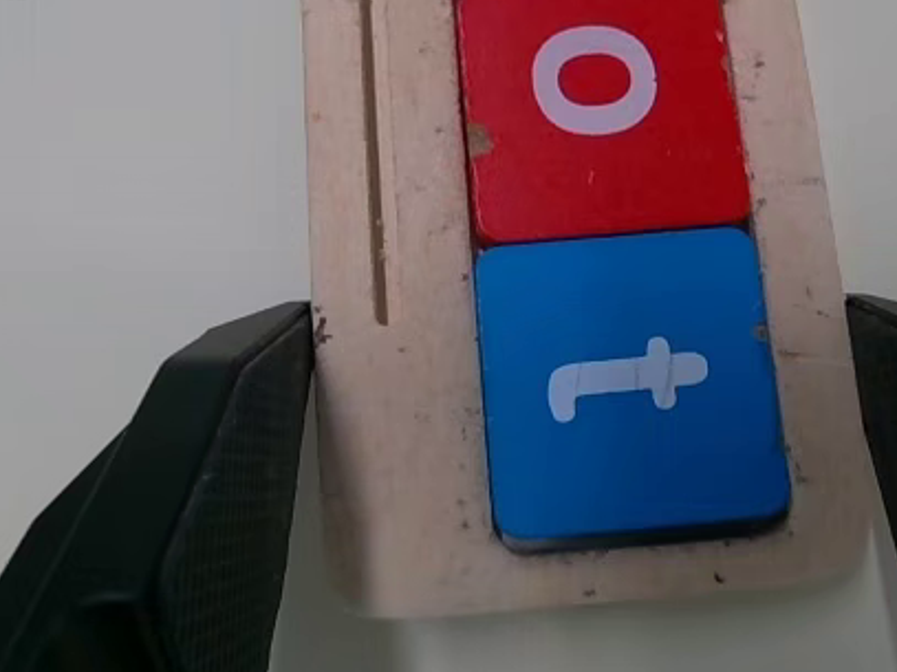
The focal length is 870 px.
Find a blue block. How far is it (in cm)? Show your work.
Pixel: (631, 413)
Endpoints: (618, 238), (644, 539)
Apparent size = sqrt((644 - 618)**2 + (539 - 238)**2) = 302 px
True size ~ 3.1 cm
Depth = focal length * true size / apparent size = 870 * 3.1 / 302 = 8.9 cm
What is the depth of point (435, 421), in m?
0.093
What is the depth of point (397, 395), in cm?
9.4
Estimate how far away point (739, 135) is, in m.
0.097
